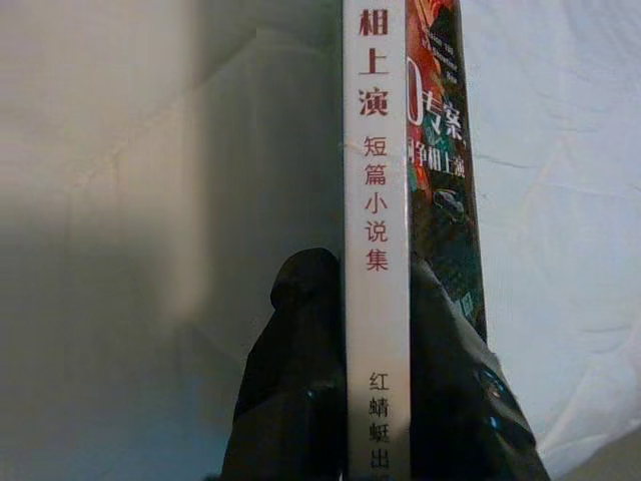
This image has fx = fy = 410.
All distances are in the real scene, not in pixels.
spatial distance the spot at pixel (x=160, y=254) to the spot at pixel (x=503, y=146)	15.4 centimetres
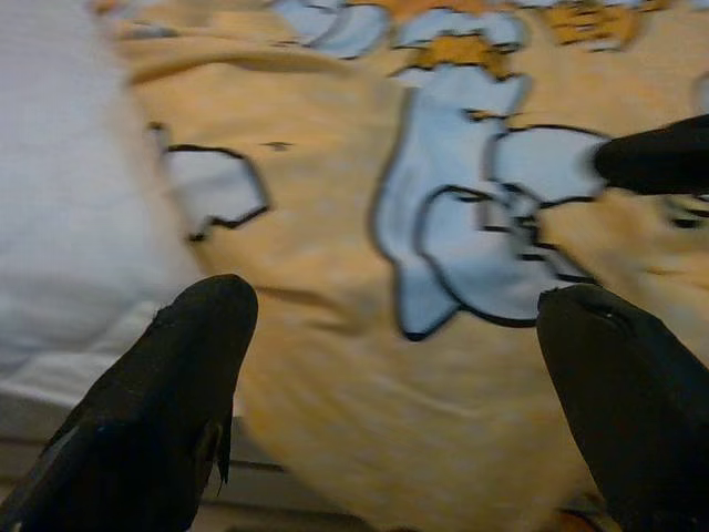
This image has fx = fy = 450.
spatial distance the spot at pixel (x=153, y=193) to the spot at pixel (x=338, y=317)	21.1 centimetres
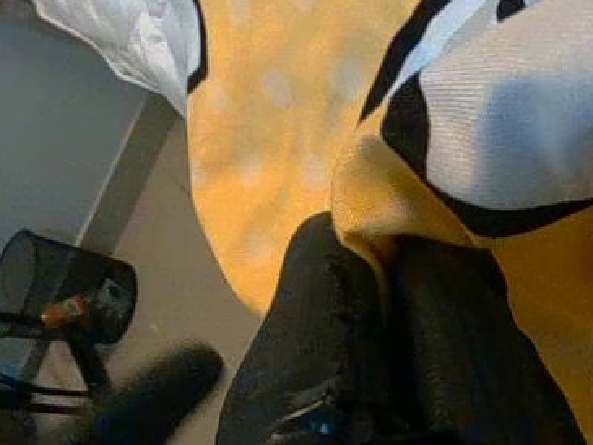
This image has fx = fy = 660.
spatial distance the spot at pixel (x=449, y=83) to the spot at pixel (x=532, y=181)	1.3 centimetres
